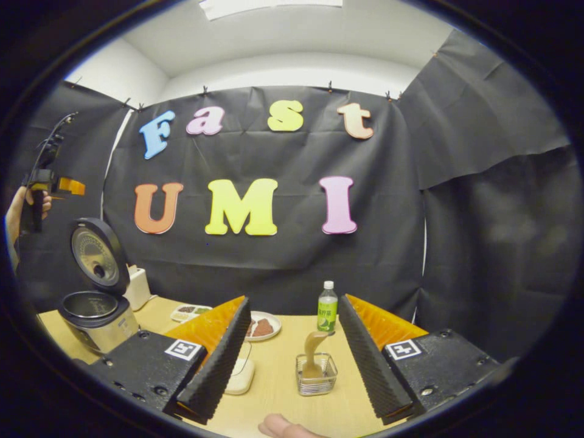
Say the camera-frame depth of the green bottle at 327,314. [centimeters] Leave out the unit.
53.3
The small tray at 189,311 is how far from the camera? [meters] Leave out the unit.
0.620
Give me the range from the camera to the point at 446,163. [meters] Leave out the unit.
0.643
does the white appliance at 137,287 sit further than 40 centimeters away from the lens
Yes.
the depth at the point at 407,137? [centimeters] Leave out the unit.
91.1
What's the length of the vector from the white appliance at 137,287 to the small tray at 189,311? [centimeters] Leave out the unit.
25.1
